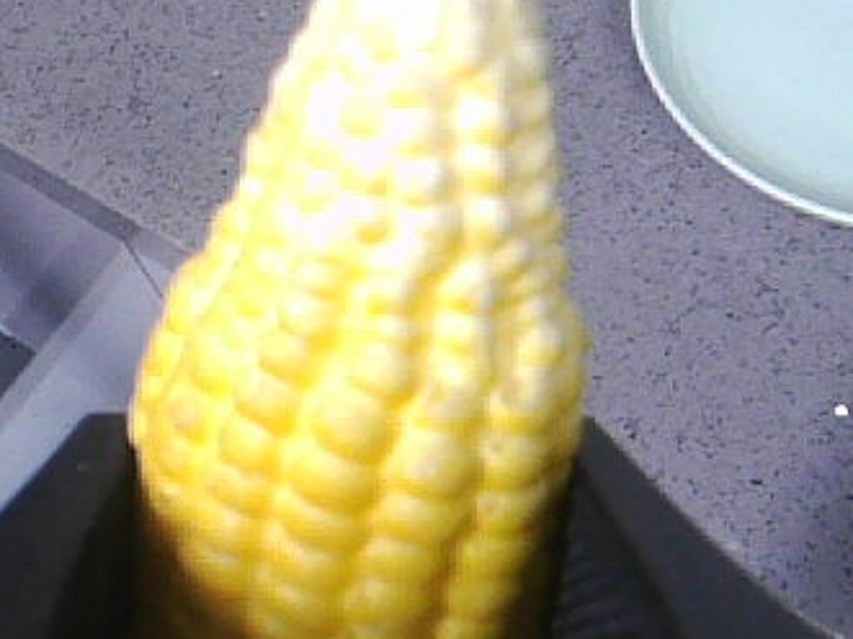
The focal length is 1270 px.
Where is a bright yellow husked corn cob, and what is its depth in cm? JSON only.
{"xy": [364, 367], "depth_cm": 9.8}
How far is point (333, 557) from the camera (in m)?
0.100
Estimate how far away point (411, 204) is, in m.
0.097
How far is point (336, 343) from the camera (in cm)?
9.9
